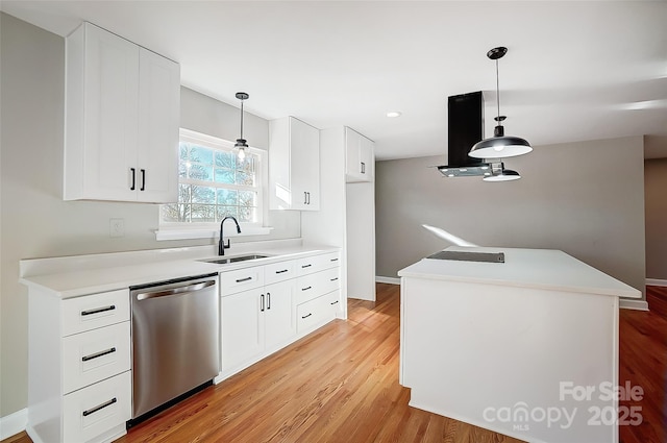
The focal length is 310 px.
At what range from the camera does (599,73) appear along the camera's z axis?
2.39 metres

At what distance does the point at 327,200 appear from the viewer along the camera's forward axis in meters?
3.90

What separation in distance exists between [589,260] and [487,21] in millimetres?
4266

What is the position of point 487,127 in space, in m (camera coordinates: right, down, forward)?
(1.94, -1.19, 3.87)

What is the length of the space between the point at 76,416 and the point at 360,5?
2.59 metres

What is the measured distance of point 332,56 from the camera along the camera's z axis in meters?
2.15

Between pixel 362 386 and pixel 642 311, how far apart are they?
4324 mm

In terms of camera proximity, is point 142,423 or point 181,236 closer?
point 142,423

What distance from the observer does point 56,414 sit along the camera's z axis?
5.05 feet

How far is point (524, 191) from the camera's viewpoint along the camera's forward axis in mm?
4820

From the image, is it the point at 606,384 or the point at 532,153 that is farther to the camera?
the point at 532,153

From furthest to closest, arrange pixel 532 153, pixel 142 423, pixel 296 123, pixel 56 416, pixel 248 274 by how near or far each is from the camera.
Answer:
1. pixel 532 153
2. pixel 296 123
3. pixel 248 274
4. pixel 142 423
5. pixel 56 416

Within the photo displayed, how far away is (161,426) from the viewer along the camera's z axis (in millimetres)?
1813

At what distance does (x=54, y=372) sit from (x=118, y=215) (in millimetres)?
1067

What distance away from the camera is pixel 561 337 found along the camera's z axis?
165 cm

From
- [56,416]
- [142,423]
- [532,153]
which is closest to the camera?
[56,416]

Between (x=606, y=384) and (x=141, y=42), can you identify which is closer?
(x=606, y=384)

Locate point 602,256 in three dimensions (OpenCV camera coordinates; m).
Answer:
(3.85, 0.51, 4.38)

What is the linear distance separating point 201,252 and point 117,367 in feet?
4.01

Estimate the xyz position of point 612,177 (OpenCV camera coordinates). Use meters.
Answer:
(3.95, -0.62, 4.34)

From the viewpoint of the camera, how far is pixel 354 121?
3615mm

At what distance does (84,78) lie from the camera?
6.01 feet

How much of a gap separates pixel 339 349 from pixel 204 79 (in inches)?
104
